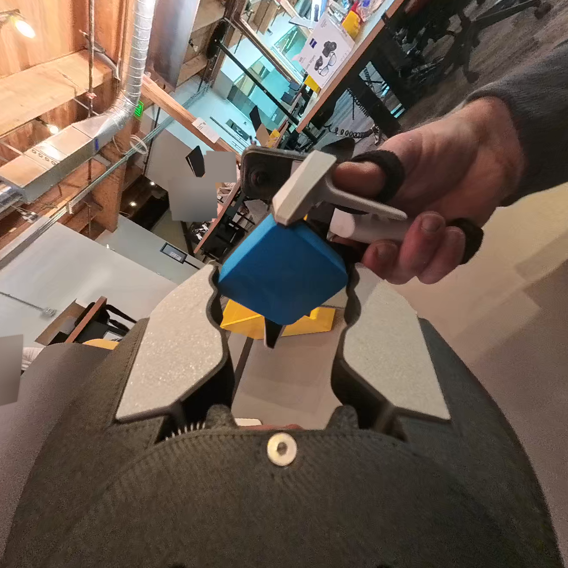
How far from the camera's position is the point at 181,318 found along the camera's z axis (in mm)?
88

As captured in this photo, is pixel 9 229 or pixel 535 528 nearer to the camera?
pixel 535 528

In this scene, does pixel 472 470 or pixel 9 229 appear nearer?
pixel 472 470

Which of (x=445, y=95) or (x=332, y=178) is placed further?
(x=445, y=95)

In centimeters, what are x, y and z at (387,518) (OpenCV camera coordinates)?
(1.8, 4.0, 4.0)

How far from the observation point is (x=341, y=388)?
0.072 meters

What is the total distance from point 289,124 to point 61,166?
121.69 inches

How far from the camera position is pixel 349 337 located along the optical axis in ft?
0.262

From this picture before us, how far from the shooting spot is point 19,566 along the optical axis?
1.52 inches

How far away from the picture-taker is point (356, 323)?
8.5 centimetres

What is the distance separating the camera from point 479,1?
2073 mm

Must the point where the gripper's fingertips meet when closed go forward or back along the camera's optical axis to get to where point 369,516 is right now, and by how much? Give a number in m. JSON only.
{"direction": "back", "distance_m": 0.102}

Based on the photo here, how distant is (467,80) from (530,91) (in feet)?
7.286

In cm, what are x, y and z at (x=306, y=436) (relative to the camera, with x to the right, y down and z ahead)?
(0.5, 3.3, 5.1)

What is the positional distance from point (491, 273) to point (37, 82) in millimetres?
4695

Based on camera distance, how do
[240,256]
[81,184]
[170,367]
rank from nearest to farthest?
[170,367]
[240,256]
[81,184]

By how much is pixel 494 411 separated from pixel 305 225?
0.087m

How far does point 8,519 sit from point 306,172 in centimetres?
51.4

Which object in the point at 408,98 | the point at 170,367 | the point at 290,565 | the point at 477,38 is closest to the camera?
the point at 290,565

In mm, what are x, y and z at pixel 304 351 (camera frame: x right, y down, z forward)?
(36, 116, 412)

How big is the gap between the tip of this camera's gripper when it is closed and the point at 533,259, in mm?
233

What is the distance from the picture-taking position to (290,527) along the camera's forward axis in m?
0.039

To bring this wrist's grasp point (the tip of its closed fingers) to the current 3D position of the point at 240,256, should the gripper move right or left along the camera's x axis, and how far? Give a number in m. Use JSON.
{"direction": "left", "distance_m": 0.019}

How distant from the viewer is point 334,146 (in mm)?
140

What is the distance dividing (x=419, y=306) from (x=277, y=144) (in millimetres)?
3685

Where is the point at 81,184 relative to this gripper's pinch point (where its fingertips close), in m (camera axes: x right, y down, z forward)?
(-3.850, -1.882, 4.388)

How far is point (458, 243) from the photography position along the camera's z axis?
6.02 inches
